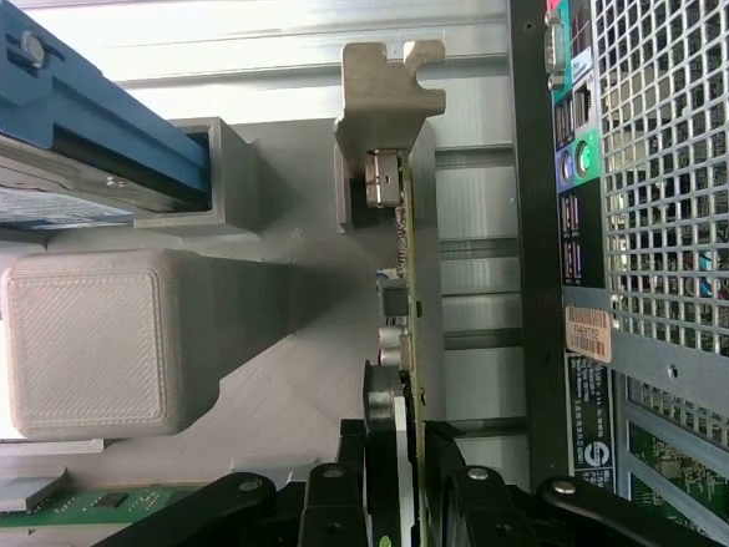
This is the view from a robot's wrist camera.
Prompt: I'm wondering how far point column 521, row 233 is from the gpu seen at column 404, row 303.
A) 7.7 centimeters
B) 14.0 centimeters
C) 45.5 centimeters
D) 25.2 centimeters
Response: A

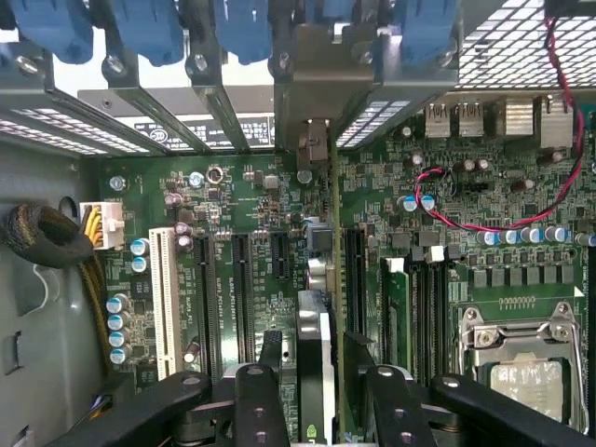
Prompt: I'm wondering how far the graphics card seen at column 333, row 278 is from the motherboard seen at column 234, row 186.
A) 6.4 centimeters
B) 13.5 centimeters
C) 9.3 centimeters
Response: C

